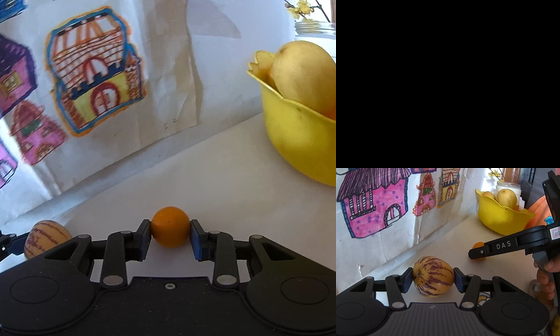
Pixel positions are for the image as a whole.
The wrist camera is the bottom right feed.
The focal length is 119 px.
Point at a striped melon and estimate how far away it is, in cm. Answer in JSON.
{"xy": [434, 276], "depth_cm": 11.6}
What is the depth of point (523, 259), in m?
0.239
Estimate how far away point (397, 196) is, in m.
0.117
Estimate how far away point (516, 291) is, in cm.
6.2
